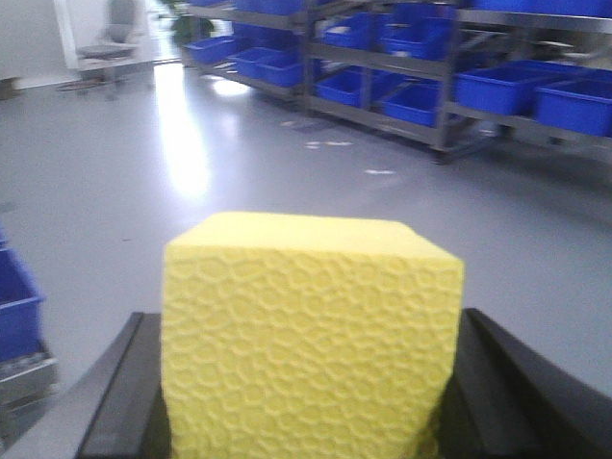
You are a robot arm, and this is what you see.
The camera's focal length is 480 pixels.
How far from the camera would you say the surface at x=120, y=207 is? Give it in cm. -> around 261 cm
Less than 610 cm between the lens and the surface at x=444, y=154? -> yes
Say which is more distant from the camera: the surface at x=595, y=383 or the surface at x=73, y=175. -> the surface at x=73, y=175
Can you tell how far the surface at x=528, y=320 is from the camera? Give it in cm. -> around 166 cm
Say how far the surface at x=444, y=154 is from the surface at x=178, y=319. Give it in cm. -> around 306 cm
